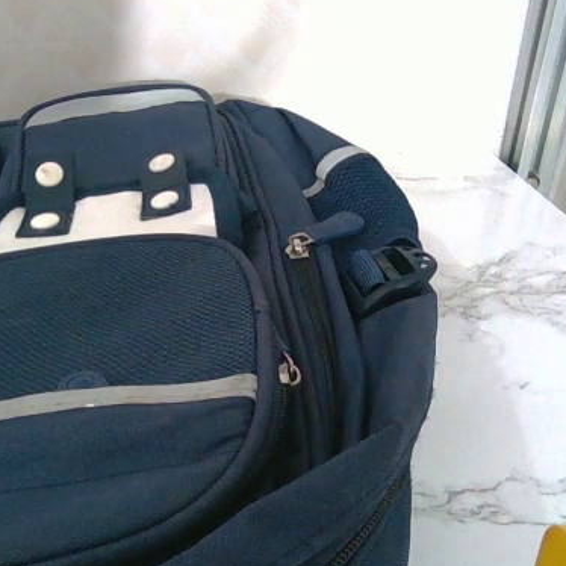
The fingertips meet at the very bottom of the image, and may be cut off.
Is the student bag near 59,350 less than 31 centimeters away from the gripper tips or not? Yes.
